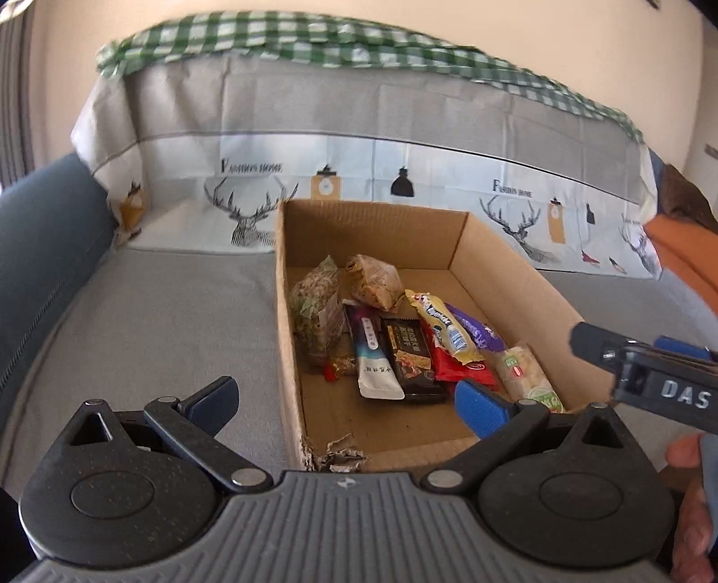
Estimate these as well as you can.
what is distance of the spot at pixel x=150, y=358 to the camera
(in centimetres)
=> 32.0cm
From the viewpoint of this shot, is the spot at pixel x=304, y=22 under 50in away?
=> yes
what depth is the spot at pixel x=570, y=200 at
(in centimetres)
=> 75.7cm
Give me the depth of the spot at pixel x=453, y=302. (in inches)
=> 17.4in
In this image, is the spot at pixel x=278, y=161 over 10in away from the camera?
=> yes
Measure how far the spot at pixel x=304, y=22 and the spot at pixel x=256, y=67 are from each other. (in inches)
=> 5.7in
